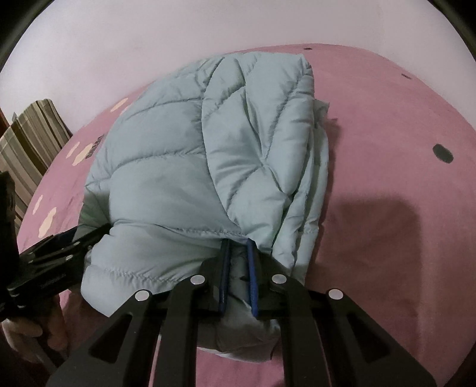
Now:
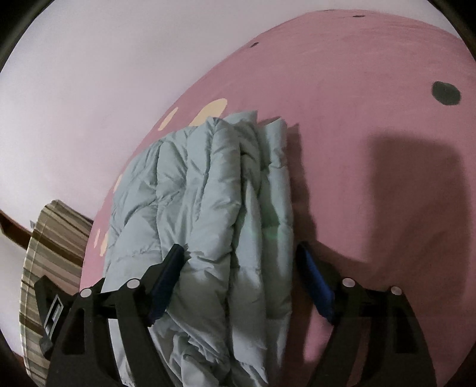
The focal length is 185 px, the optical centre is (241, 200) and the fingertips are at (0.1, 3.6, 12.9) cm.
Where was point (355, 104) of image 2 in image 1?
[381, 128]
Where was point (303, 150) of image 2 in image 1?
[337, 138]
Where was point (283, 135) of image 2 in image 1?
[324, 119]
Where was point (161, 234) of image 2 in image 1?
[209, 142]
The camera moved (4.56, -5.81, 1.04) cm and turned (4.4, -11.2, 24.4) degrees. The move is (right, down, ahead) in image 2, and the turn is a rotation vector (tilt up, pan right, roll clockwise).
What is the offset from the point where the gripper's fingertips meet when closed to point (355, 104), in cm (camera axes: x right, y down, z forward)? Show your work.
Same point in image 1: (381, 128)
Lens distortion: too large to triangulate
Estimated depth ~ 13.3 cm
Right of the camera ~ 10.9 cm
Down from the camera ~ -9.2 cm
Offset = (right, down, depth) - fingertips = (10.9, -9.2, 13.3) - (0.1, 3.6, 12.9) = (10.8, -12.8, 0.4) cm
Would the fingertips close on that exact spot? no
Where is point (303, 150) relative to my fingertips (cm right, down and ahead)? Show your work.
Same point in image 1: (337, 138)
Lens distortion: too large to triangulate
Estimated depth ~ 15.0 cm
Right of the camera ~ 5.4 cm
Down from the camera ~ -4.4 cm
Offset = (right, down, depth) - fingertips = (5.4, -4.4, 15.0) - (0.1, 3.6, 12.9) = (5.3, -8.0, 2.1) cm
Would the fingertips close on that exact spot? no
